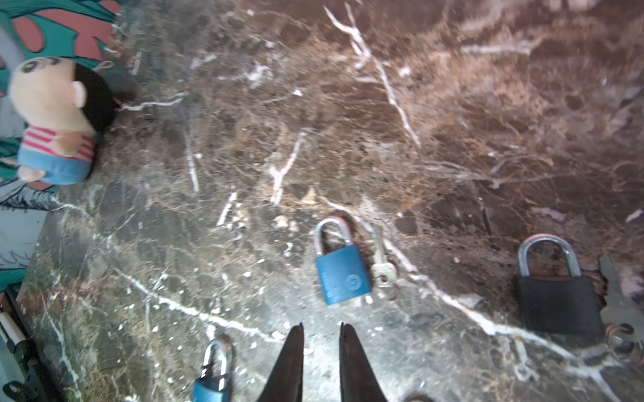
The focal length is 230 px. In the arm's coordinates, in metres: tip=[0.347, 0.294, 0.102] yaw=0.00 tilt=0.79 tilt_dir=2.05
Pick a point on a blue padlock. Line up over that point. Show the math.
Blue padlock: pixel (342, 275)
Spot straight below the gripper: (365, 302)
Gap right in the image ≈ -0.012 m
Gap up in the image ≈ 0.019 m
Image right, in the arm's axes = (cos(yaw), sin(yaw)) = (cos(0.00), sin(0.00)) = (1.000, 0.000)
Image up, in the arm's axes = (-sin(yaw), cos(yaw)) = (0.000, 1.000)
Move = gap right × image right + gap up × image up = -0.012 × (1.000, 0.000) + 0.019 × (0.000, 1.000) = (-0.012, 0.019) m
Goal = tip + move = (0.347, 0.294) + (-0.012, 0.019) = (0.335, 0.313) m
Length of the move = √((-0.012)² + 0.019²) = 0.022 m
Lined up before the move (within 0.02 m)? 0.022 ≥ 0.02, so no
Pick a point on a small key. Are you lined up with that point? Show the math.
Small key: pixel (381, 265)
Spot straight below the gripper: (365, 302)
Gap right in the image ≈ 0.014 m
Gap up in the image ≈ 0.026 m
Image right, in the arm's axes = (cos(yaw), sin(yaw)) = (cos(0.00), sin(0.00)) = (1.000, 0.000)
Image up, in the arm's axes = (-sin(yaw), cos(yaw)) = (0.000, 1.000)
Move = gap right × image right + gap up × image up = 0.014 × (1.000, 0.000) + 0.026 × (0.000, 1.000) = (0.014, 0.026) m
Goal = tip + move = (0.347, 0.294) + (0.014, 0.026) = (0.361, 0.320) m
Length of the move = √(0.014² + 0.026²) = 0.030 m
Lined up (within 0.02 m)? 0.030 ≥ 0.02, so no
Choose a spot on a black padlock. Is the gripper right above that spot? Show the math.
Black padlock: pixel (557, 302)
Spot straight below the gripper: (365, 302)
Gap right in the image ≈ 0.107 m
Gap up in the image ≈ 0.008 m
Image right, in the arm's axes = (cos(yaw), sin(yaw)) = (cos(0.00), sin(0.00)) = (1.000, 0.000)
Image up, in the arm's axes = (-sin(yaw), cos(yaw)) = (0.000, 1.000)
Move = gap right × image right + gap up × image up = 0.107 × (1.000, 0.000) + 0.008 × (0.000, 1.000) = (0.107, 0.008) m
Goal = tip + move = (0.347, 0.294) + (0.107, 0.008) = (0.454, 0.302) m
Length of the move = √(0.107² + 0.008²) = 0.107 m
Lined up (within 0.02 m)? 0.107 ≥ 0.02, so no
